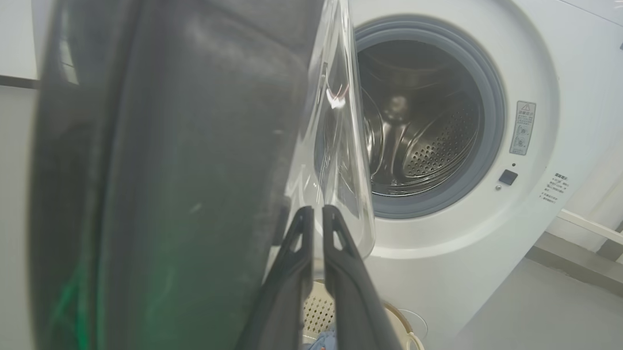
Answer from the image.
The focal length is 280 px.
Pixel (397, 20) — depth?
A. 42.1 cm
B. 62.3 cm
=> A
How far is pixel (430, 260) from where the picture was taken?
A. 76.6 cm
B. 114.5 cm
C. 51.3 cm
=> C
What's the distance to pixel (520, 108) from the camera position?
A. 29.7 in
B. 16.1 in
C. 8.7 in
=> B
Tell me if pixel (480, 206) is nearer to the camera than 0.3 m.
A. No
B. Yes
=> A
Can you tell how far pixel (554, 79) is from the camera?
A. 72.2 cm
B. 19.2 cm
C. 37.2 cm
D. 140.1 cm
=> C
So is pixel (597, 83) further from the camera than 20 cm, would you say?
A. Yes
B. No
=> A
